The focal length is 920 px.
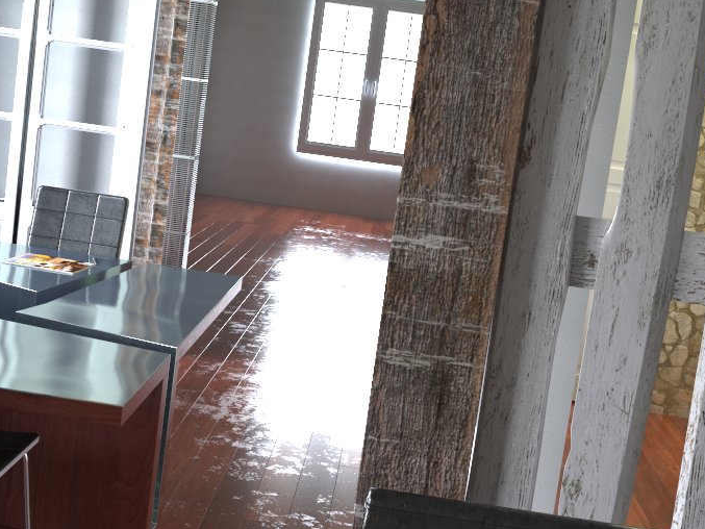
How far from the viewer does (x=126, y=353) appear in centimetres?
286

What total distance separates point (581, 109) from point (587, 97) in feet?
0.07

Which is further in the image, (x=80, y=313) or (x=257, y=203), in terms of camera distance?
(x=257, y=203)

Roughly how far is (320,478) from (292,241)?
5.35m

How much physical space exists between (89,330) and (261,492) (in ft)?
3.18

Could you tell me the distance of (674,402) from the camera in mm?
5150

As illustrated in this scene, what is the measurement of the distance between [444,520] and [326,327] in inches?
188

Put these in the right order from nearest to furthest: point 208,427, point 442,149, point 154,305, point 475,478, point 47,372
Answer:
point 442,149 → point 475,478 → point 47,372 → point 154,305 → point 208,427

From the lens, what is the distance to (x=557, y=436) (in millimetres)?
1850

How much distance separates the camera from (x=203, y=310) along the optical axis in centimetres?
347

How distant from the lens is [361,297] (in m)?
7.01

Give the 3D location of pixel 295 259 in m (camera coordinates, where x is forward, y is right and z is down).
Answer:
(8.09, -0.50, -0.04)

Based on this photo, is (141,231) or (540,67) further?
(141,231)

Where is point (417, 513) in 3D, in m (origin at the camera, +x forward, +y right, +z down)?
(1.26, 0.09, 0.33)

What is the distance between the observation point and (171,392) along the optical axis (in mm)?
3015

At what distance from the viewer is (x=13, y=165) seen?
4.80 m

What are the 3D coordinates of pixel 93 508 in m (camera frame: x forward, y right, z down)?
(2.99, -0.82, 0.77)

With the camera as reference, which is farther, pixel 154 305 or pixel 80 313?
pixel 154 305

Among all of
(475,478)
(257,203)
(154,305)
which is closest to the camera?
(475,478)

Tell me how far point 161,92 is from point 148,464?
7.64 feet

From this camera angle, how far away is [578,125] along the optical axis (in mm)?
1473

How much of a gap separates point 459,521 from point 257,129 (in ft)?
33.7

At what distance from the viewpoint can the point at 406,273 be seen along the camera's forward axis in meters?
1.49
